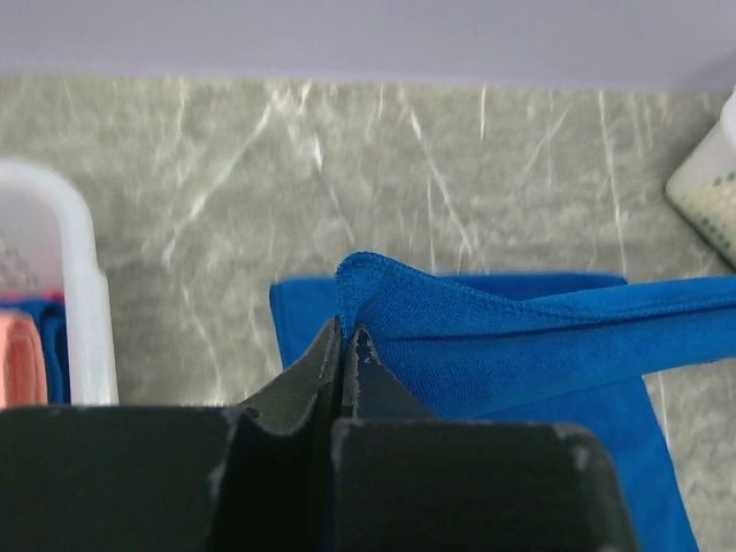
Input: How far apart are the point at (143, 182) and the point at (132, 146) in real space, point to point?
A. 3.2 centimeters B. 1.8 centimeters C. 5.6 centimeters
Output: A
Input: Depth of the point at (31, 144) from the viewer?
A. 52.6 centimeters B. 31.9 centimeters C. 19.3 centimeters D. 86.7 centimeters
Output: B
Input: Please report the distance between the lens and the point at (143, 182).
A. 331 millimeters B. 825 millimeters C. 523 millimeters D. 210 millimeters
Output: A
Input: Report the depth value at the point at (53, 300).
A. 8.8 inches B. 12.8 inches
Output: A
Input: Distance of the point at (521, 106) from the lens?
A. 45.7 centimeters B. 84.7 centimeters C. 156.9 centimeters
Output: A
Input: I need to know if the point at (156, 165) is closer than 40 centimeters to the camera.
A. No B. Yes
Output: B
